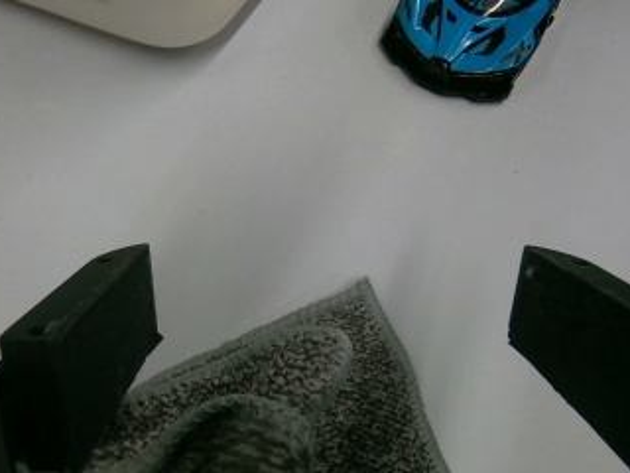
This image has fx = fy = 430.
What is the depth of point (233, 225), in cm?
17.2
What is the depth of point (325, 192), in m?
0.180
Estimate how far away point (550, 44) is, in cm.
22.2
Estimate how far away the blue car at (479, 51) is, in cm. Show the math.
Actual size: about 6.6 cm
Edges: (386, 51), (534, 51)
Size in the image = 534 - 386 = 148 px
Distance = focal length * actual size / size in the image = 430 * 6.6 / 148 = 19.2 cm
